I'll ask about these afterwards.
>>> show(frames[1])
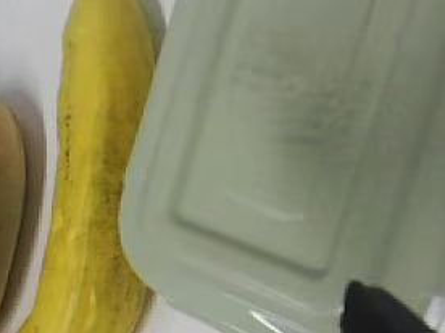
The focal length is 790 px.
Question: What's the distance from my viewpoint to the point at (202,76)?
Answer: 0.240 meters

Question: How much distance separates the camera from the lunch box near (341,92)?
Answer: 0.218 meters

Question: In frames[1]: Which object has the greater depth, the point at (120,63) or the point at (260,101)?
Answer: The point at (120,63)

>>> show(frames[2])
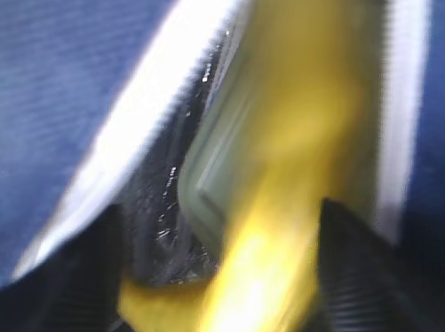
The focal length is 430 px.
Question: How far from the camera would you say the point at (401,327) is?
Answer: 0.073 meters

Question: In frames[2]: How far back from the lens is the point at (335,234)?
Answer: 0.106 meters

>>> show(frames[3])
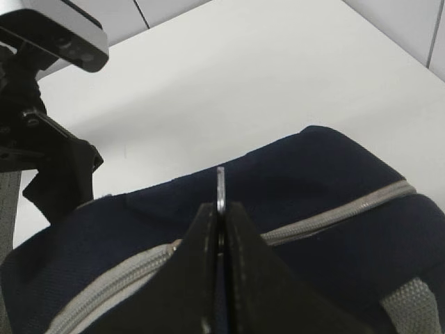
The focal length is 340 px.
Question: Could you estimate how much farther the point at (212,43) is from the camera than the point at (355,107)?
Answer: 0.187 meters

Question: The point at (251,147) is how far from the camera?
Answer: 0.463 meters

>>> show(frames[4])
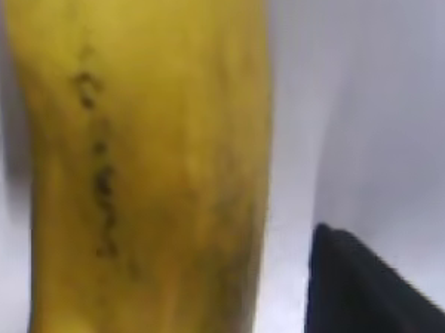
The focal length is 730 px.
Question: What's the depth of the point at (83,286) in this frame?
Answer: 0.098 meters

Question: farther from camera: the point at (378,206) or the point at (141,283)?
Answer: The point at (378,206)

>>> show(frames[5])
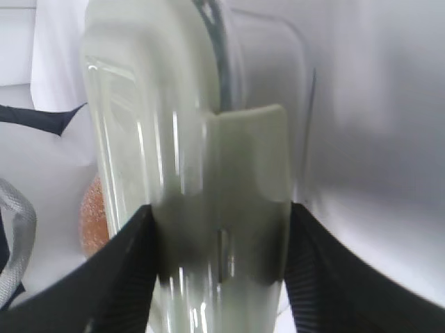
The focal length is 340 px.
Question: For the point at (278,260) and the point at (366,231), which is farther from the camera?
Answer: The point at (366,231)

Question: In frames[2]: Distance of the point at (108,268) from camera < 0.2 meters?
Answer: Yes

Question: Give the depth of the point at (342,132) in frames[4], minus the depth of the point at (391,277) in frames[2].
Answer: 0.055 meters

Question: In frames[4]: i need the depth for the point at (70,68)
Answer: 0.090 meters

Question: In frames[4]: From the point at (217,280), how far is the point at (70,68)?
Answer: 0.035 meters

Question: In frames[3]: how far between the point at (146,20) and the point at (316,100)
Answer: 0.431 meters

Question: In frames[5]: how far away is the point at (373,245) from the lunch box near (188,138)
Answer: 0.083 meters

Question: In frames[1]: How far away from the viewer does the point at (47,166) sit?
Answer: 0.348 meters

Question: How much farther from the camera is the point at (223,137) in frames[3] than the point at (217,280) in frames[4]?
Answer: 0.388 meters

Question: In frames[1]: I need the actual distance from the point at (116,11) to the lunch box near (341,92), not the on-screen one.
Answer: 0.118 meters

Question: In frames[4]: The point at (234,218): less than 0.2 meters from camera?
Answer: Yes

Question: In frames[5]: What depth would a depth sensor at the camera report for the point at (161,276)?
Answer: 0.118 meters

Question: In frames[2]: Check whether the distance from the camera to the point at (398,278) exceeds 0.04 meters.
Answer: Yes

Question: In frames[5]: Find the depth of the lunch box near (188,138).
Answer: 0.087 meters

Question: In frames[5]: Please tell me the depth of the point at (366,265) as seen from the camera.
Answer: 0.079 meters

